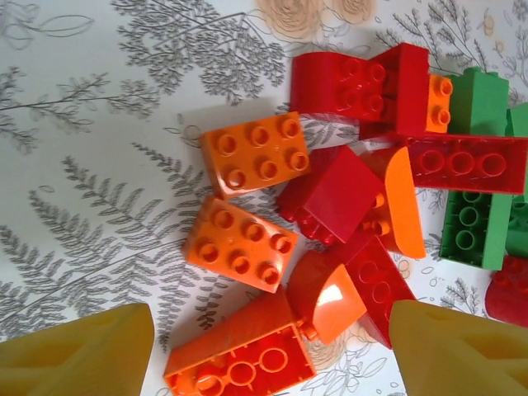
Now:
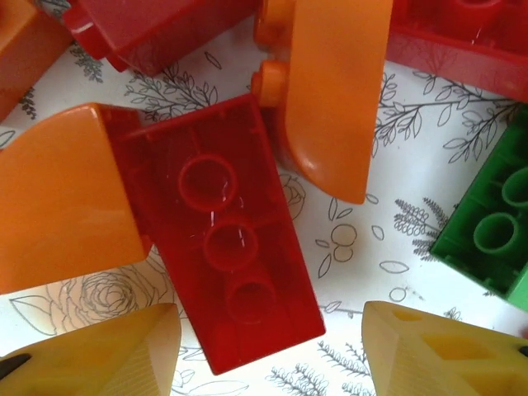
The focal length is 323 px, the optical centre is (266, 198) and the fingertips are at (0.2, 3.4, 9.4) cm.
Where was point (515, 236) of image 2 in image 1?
[473, 239]
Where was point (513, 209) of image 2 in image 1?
[468, 227]
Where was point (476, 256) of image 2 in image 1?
[461, 252]
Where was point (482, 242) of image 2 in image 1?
[461, 245]
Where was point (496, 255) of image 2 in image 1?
[469, 250]
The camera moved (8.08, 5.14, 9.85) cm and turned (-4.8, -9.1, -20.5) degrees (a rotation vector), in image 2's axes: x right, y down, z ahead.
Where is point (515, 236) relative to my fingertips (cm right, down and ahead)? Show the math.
Match in image 1: (473, 239)
Lens distortion: small
With the camera's turn undone = (473, 239) rotated by (4.8, 9.1, 20.5) degrees = (521, 302)
Shift in y = 302 - 236 = 66 px
Pixels from centre = 302 - 198 = 104 px
Depth = (focal length * move down - pixels from centre * move ahead) / shift = (323 * 5.14 - 104 * 9.85) / 66 = (1660.22 - 1024.4) / 66 = 635.82 / 66 = 9.6 cm
Right of the camera = (x - centre x) * depth / focal length = (515 - 266) * 9.6 / 323 = 7.4 cm
Down from the camera = (y - centre y) * depth / focal length = (236 - 198) * 9.6 / 323 = 1.1 cm
Offset = (right, down, depth) - fingertips = (7.4, 1.1, 9.6) - (0.2, 3.4, 9.4) = (7.2, -2.3, 0.2) cm
Is that point where the fingertips would close? no
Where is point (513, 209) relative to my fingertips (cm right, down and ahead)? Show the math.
Match in image 1: (468, 227)
Lens distortion: small
With the camera's turn undone = (468, 227) rotated by (4.8, 9.1, 20.5) degrees = (521, 288)
Shift in y = 288 - 209 = 79 px
Pixels from centre = 288 - 198 = 90 px
Depth = (focal length * move down - pixels from centre * move ahead) / shift = (323 * 5.14 - 90 * 9.85) / 79 = (1660.22 - 886.5) / 79 = 773.72 / 79 = 9.8 cm
Right of the camera = (x - centre x) * depth / focal length = (513 - 266) * 9.8 / 323 = 7.5 cm
Down from the camera = (y - centre y) * depth / focal length = (209 - 198) * 9.8 / 323 = 0.3 cm
Offset = (right, down, depth) - fingertips = (7.5, 0.3, 9.8) - (0.2, 3.4, 9.4) = (7.3, -3.1, 0.4) cm
Is that point where the fingertips would close? no
